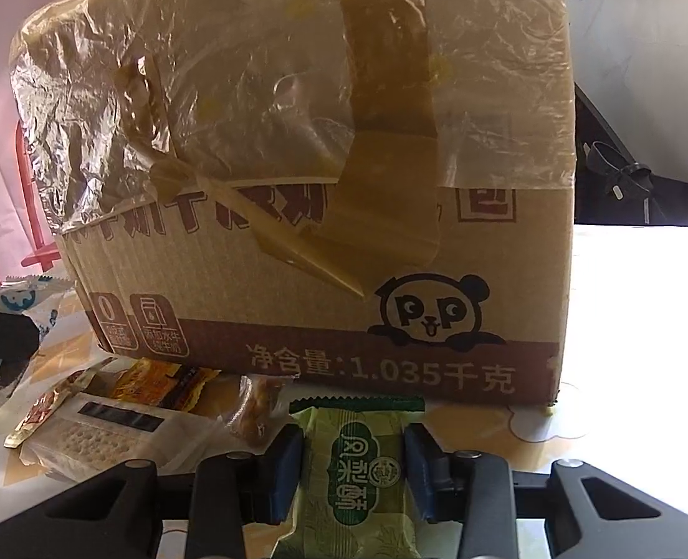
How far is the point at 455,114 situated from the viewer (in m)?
0.139

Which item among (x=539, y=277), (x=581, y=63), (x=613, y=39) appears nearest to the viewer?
(x=539, y=277)

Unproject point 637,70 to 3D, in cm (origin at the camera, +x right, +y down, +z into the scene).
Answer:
(75.7, -56.6, 94.8)

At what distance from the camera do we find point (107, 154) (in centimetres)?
19.9

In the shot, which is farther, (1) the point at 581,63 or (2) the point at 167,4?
(1) the point at 581,63

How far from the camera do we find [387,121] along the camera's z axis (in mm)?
148

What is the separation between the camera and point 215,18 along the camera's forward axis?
0.495ft

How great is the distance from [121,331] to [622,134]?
1.298 meters

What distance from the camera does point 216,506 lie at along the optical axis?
0.070m

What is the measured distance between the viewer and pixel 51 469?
19.6 centimetres

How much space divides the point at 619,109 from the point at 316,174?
1.258 meters

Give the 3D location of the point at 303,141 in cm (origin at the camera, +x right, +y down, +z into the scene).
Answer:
(-1.5, -5.0, 16.2)

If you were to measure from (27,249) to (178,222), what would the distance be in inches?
31.40

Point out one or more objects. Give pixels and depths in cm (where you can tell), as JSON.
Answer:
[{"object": "green snack packet", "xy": [355, 483], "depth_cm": 11.5}, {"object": "box", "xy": [330, 209]}]

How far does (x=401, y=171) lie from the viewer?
153 mm

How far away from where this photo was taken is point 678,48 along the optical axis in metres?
0.795

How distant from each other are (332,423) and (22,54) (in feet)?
0.836

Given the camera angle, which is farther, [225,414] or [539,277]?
[225,414]
